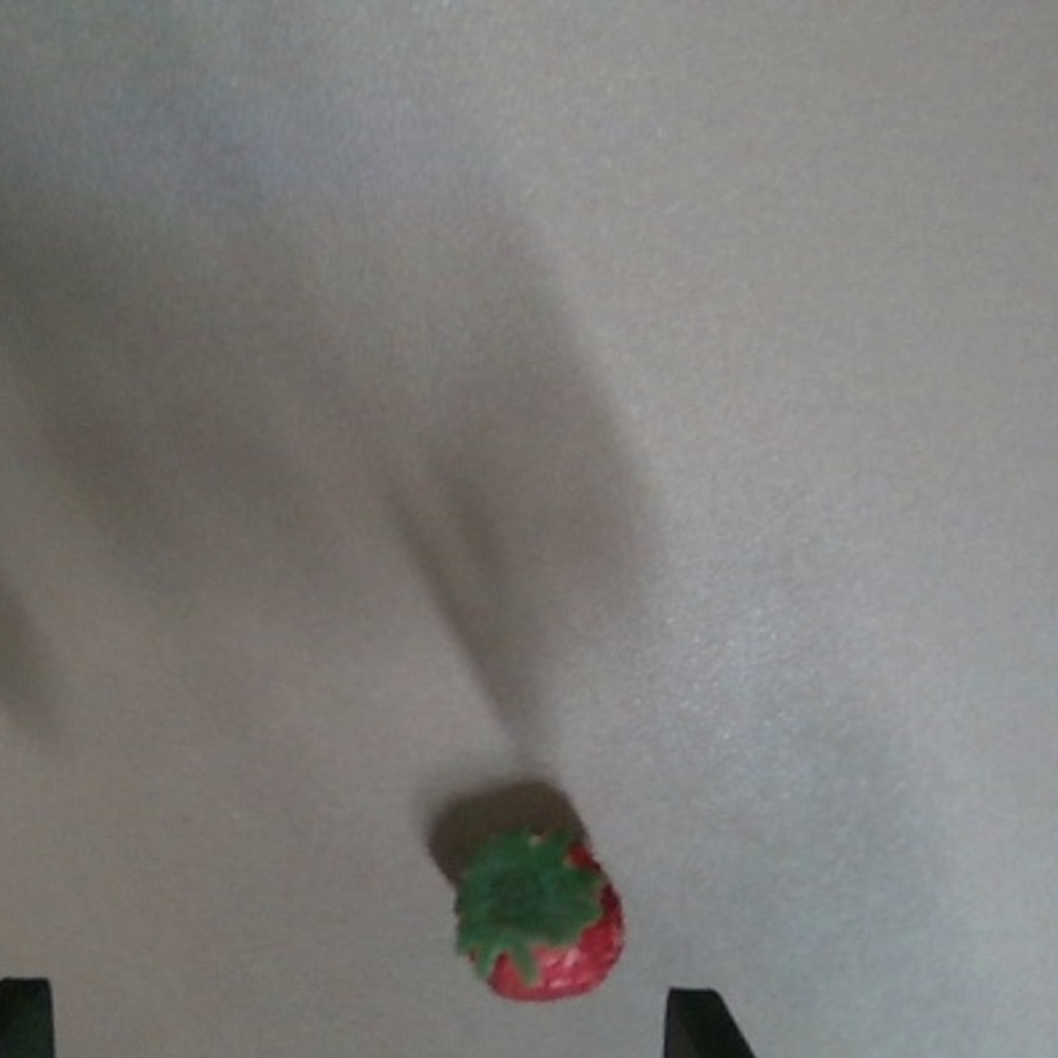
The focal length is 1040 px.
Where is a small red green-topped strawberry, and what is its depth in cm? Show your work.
Pixel: (539, 909)
Edge pixels: (539, 834), (539, 1000)
Size in pixels = 1000 - 834 = 166 px
True size ~ 3.1 cm
Depth = focal length * true size / size in pixels = 1040 * 3.1 / 166 = 19.4 cm
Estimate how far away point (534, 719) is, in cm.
19.6
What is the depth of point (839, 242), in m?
0.163
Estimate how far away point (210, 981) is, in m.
0.221
